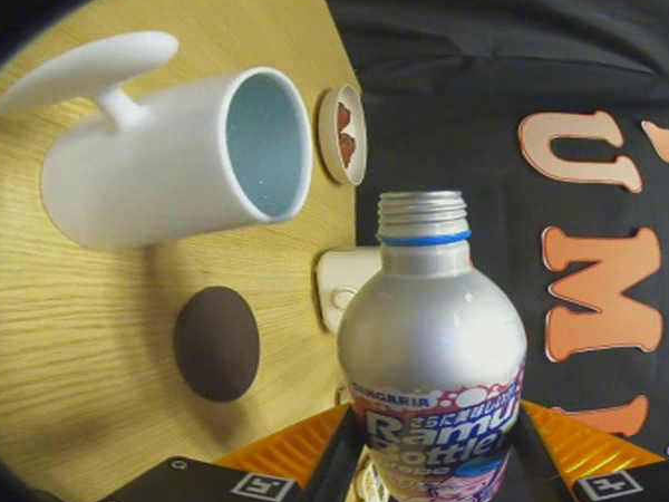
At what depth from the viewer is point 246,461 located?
95 millimetres

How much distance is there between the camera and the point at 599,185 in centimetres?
57.9

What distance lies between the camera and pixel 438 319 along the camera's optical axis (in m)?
0.10

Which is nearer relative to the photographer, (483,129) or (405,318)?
(405,318)

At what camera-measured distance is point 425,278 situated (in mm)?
105

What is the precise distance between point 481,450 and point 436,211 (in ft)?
0.32

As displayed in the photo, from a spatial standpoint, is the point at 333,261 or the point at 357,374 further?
the point at 333,261

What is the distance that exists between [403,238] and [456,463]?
0.304 feet

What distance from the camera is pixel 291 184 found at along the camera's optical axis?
7.14 inches

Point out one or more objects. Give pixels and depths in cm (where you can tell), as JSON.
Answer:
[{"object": "white cup", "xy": [173, 158]}, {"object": "silver bottle", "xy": [433, 344], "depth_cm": 9.6}, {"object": "wooden table", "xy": [39, 332]}, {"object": "dark brown round coaster", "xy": [216, 344], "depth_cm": 25.4}]

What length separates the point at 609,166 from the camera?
1.890 feet

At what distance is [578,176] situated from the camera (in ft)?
1.96

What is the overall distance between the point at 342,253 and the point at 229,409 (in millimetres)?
270

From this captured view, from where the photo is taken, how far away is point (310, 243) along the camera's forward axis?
44.0 cm

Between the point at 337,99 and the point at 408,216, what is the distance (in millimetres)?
447

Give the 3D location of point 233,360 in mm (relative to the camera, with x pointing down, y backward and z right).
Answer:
(95, -269, -83)

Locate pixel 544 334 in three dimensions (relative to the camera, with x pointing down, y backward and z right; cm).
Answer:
(17.6, -57.8, 38.4)

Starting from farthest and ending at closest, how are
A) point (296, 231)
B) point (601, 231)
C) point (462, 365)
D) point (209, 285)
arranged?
point (601, 231) → point (296, 231) → point (209, 285) → point (462, 365)
